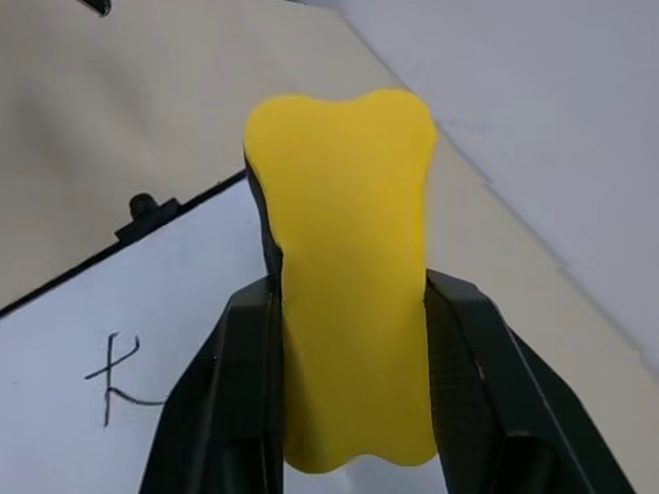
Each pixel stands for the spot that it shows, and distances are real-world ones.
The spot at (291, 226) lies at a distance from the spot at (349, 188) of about 1.2 centimetres.
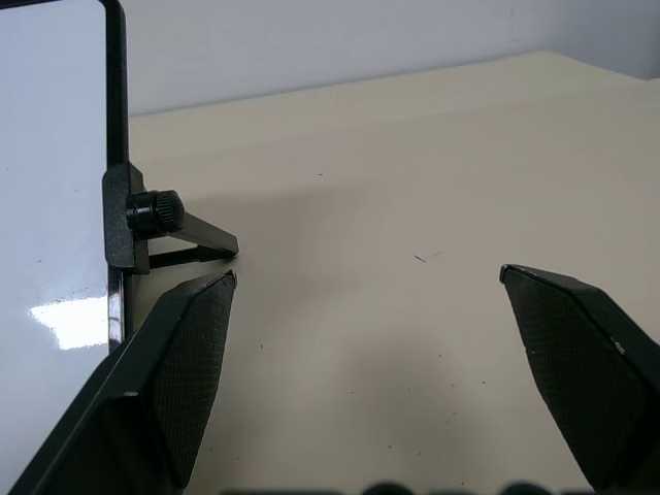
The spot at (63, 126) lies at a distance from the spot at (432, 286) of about 16.4 centimetres.
